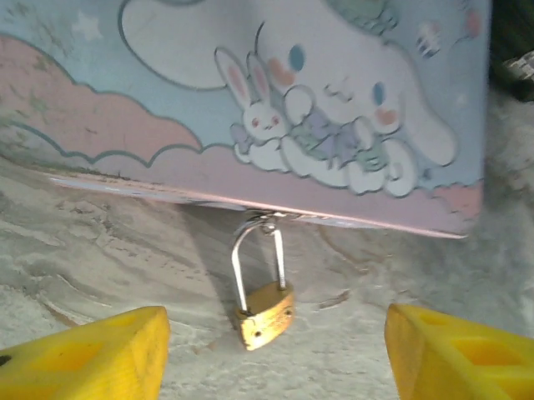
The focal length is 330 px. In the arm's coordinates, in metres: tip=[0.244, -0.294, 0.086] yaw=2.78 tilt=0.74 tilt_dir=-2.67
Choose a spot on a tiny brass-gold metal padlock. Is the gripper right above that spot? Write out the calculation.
Tiny brass-gold metal padlock: pixel (264, 312)
Going straight down, the gripper lands at: (195, 284)
Offset right in the image ≈ 0.024 m
Offset up in the image ≈ -0.011 m
Image right, in the arm's axes = (cos(yaw), sin(yaw)) = (cos(2.78), sin(2.78)) = (-0.935, 0.354)
Image up, in the arm's axes = (-sin(yaw), cos(yaw)) = (-0.354, -0.935)
Move = offset right · image right + offset up · image up = 0.024 · (-0.935, 0.354) + (-0.011) · (-0.354, -0.935) = (-0.019, 0.019) m
Goal = tip + move = (0.244, -0.294) + (-0.019, 0.019) = (0.225, -0.275) m
Length of the move = √((-0.019)² + 0.019²) = 0.027 m
Lined up (within 0.02 m)? 0.027 ≥ 0.02, so no
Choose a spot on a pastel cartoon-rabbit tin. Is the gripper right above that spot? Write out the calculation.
Pastel cartoon-rabbit tin: pixel (292, 99)
Going straight down, the gripper lands at: (195, 284)
Offset right in the image ≈ 0.004 m
Offset up in the image ≈ 0.065 m
Image right, in the arm's axes = (cos(yaw), sin(yaw)) = (cos(2.78), sin(2.78)) = (-0.935, 0.354)
Image up, in the arm's axes = (-sin(yaw), cos(yaw)) = (-0.354, -0.935)
Move = offset right · image right + offset up · image up = 0.004 · (-0.935, 0.354) + 0.065 · (-0.354, -0.935) = (-0.027, -0.059) m
Goal = tip + move = (0.244, -0.294) + (-0.027, -0.059) = (0.217, -0.353) m
Length of the move = √((-0.027)² + (-0.059)²) = 0.065 m
Lined up (within 0.02 m)? 0.065 ≥ 0.02, so no
